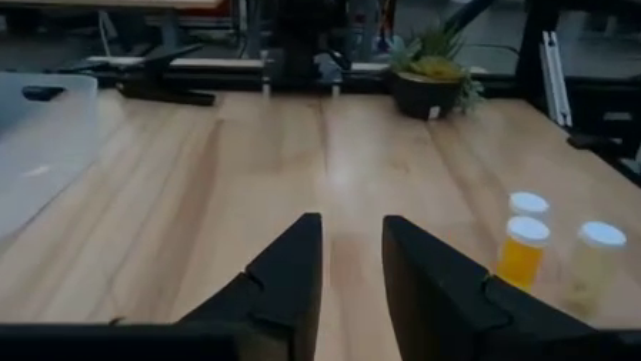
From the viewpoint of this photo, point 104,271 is 34.0 centimetres away.
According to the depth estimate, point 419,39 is 63.6 centimetres from the camera.
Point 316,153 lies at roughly 53.2 centimetres from the camera.
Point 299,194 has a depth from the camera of 45.0 centimetres.
